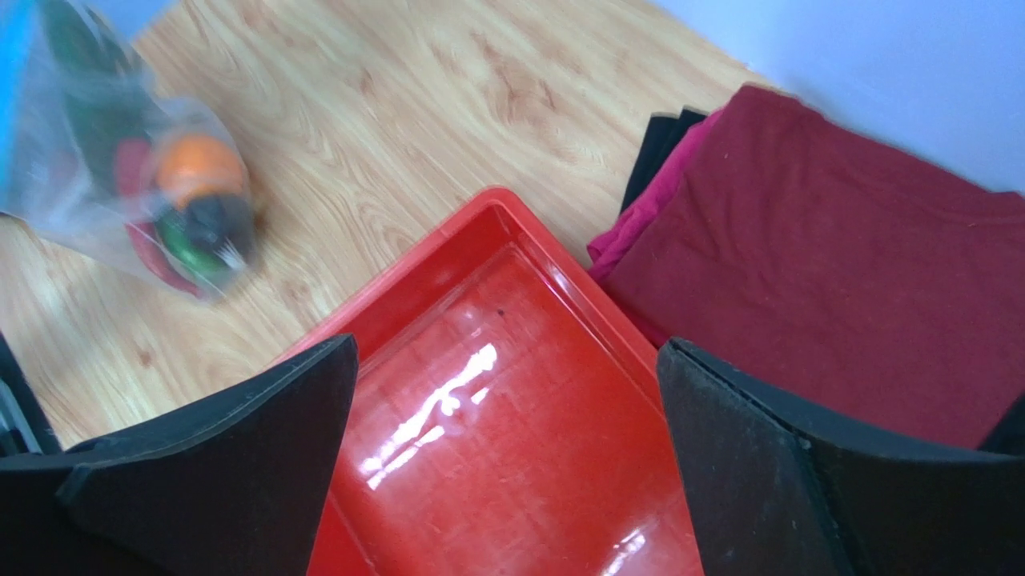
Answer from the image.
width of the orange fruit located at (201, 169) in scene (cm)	7.2
